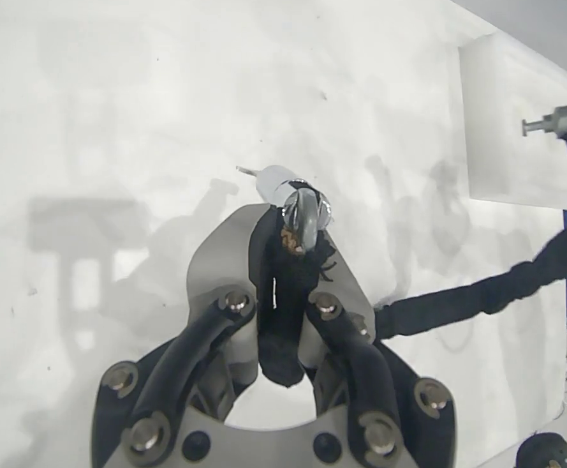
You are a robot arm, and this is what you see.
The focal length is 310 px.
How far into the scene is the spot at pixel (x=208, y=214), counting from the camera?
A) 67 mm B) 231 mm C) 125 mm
B)

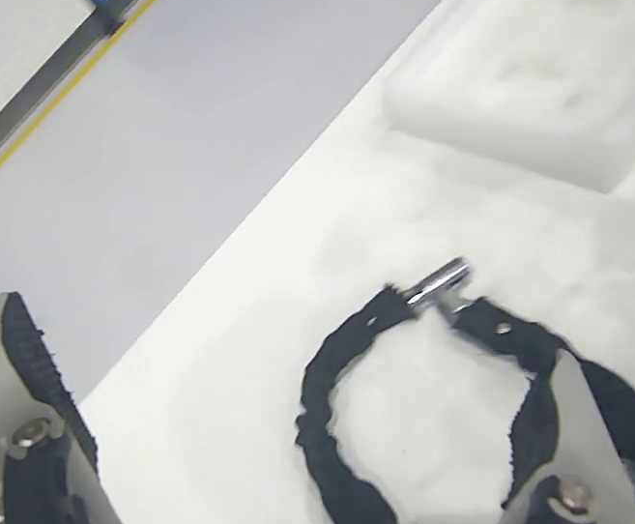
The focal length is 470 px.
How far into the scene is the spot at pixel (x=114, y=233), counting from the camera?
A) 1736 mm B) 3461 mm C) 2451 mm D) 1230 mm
A)

